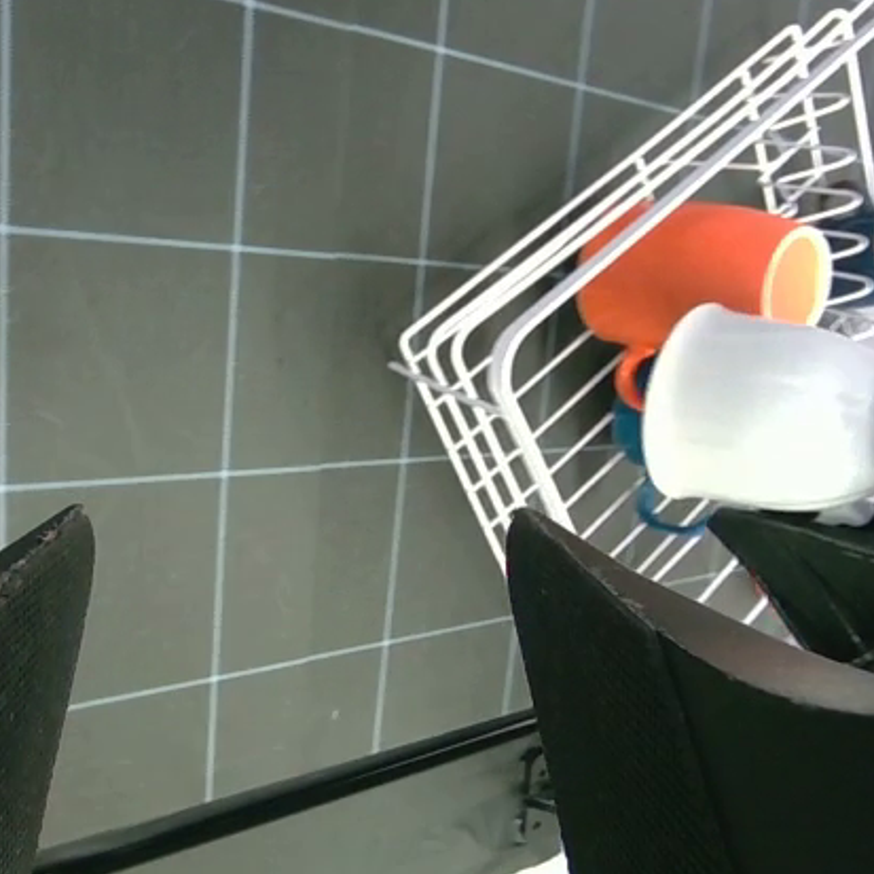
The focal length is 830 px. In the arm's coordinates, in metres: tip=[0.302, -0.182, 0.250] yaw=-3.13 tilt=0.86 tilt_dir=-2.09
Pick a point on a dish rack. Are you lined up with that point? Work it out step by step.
Dish rack: at (750, 130)
Going straight down, the gripper lands at: (14, 393)
Gap right in the image ≈ 0.326 m
Gap up in the image ≈ 0.122 m
Image right, in the arm's axes = (cos(yaw), sin(yaw)) = (cos(-3.13), sin(-3.13)) = (-1.000, -0.012)
Image up, in the arm's axes = (-sin(yaw), cos(yaw)) = (0.012, -1.000)
Move = gap right × image right + gap up × image up = 0.326 × (-1.000, -0.012) + 0.122 × (0.012, -1.000) = (-0.325, -0.126) m
New position = tip + move = (0.302, -0.182) + (-0.325, -0.126) = (-0.023, -0.308) m
Distance to move = √((-0.325)² + (-0.126)²) = 0.349 m
Lined up (within 0.02 m)? 0.349 ≥ 0.02, so no
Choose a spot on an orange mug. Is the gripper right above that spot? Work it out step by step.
Orange mug: at (741, 257)
Going straight down, the gripper lands at: (14, 393)
Gap right in the image ≈ 0.309 m
Gap up in the image ≈ 0.060 m
Image right, in the arm's axes = (cos(yaw), sin(yaw)) = (cos(-3.13), sin(-3.13)) = (-1.000, -0.012)
Image up, in the arm's axes = (-sin(yaw), cos(yaw)) = (0.012, -1.000)
Move = gap right × image right + gap up × image up = 0.309 × (-1.000, -0.012) + 0.060 × (0.012, -1.000) = (-0.308, -0.064) m
New position = tip + move = (0.302, -0.182) + (-0.308, -0.064) = (-0.006, -0.246) m
Distance to move = √((-0.308)² + (-0.064)²) = 0.315 m
Lined up (within 0.02 m)? 0.315 ≥ 0.02, so no
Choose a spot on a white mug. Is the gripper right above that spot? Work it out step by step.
White mug: at (769, 415)
Going straight down, the gripper lands at: (14, 393)
Gap right in the image ≈ 0.222 m
Gap up in the image ≈ -0.001 m
Image right, in the arm's axes = (cos(yaw), sin(yaw)) = (cos(-3.13), sin(-3.13)) = (-1.000, -0.012)
Image up, in the arm's axes = (-sin(yaw), cos(yaw)) = (0.012, -1.000)
Move = gap right × image right + gap up × image up = 0.222 × (-1.000, -0.012) + (-0.001) × (0.012, -1.000) = (-0.222, -0.002) m
New position = tip + move = (0.302, -0.182) + (-0.222, -0.002) = (0.080, -0.184) m
Distance to move = √((-0.222)² + (-0.002)²) = 0.222 m
Lined up (within 0.02 m)? 0.222 ≥ 0.02, so no
